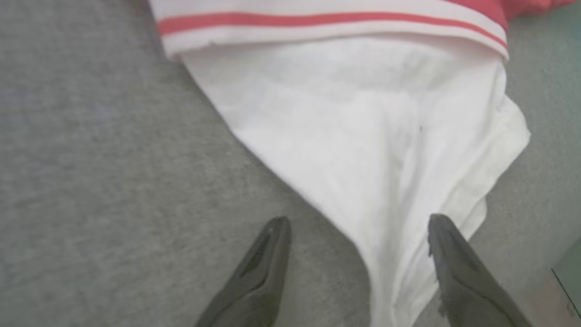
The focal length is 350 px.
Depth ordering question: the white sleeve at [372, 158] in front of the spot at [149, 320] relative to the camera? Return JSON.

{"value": false}

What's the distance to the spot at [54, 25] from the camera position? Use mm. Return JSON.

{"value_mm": 96}

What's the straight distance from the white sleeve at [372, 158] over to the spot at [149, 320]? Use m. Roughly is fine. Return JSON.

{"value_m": 0.07}

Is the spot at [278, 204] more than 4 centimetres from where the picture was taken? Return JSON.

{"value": true}

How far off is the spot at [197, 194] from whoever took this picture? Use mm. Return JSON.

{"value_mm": 95}

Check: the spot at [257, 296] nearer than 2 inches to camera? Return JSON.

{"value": false}

